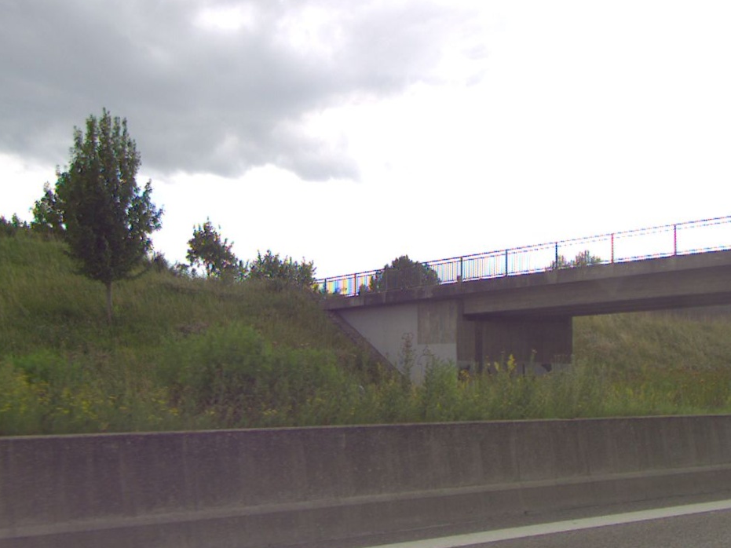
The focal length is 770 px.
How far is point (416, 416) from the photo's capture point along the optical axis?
774 centimetres

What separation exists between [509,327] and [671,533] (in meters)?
35.2

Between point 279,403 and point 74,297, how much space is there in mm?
32426

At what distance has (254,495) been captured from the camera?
6107mm

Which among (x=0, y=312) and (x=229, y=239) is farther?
(x=229, y=239)

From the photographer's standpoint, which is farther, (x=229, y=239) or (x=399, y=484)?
(x=229, y=239)

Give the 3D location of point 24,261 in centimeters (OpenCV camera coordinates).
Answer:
(-1783, -70, 3896)

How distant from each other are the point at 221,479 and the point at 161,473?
0.50 m

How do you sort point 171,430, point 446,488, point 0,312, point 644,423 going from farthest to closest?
point 0,312 → point 644,423 → point 446,488 → point 171,430

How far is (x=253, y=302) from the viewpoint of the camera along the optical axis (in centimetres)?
4215

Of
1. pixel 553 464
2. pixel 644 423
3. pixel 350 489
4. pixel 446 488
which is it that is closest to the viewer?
pixel 350 489

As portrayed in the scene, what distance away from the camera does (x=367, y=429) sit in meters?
6.98

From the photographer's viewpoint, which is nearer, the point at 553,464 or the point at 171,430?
the point at 171,430

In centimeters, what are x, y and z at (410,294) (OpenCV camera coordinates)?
(222, 104, 4059)

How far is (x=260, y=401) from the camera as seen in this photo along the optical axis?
7.14 m

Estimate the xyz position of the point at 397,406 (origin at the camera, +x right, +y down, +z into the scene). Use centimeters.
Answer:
(31, 128, 777)

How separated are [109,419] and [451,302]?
34.1 meters

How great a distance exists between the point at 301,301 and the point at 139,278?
908cm

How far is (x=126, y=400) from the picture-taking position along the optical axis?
6065mm

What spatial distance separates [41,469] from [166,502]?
99cm

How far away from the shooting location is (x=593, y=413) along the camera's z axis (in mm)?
8893

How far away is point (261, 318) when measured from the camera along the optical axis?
132ft

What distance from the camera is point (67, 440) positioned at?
536 cm
